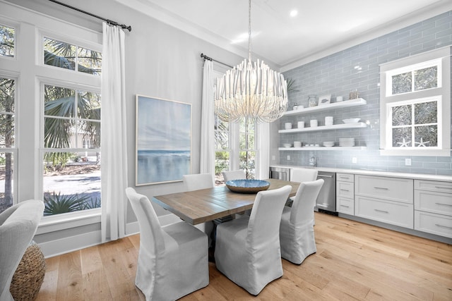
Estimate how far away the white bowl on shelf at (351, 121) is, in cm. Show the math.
Edge pixels: (342, 120), (360, 119)
Physical span: about 34.4 cm
Apparent span = sqrt((360 - 342)^2 + (120 - 119)^2) = 18 px
Focal length: about 210 px
Depth = focal length * physical span / apparent span = 210 * 34.4 / 18 = 401.3 cm
